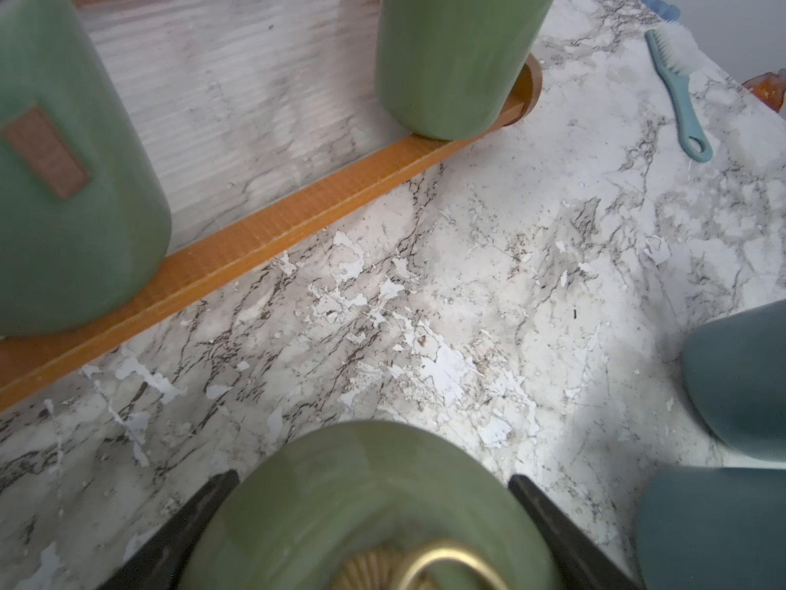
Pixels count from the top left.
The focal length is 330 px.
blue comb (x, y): (675, 91)
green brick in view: no
